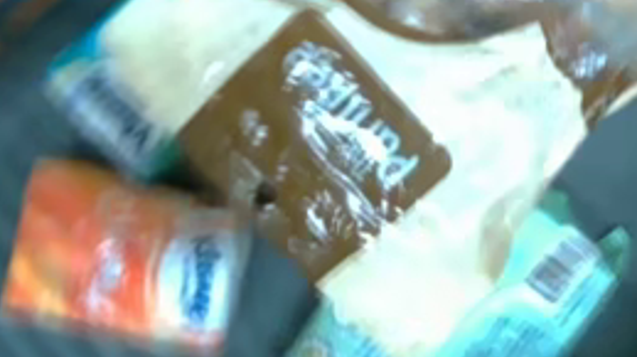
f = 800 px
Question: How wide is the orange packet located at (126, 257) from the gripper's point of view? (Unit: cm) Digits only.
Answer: 4.8

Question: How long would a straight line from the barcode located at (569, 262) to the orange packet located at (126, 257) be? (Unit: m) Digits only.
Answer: 0.150

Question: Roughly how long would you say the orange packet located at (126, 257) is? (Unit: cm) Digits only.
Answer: 7.6

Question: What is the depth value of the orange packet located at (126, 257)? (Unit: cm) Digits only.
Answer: 26.5

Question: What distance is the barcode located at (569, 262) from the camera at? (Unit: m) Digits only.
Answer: 0.277

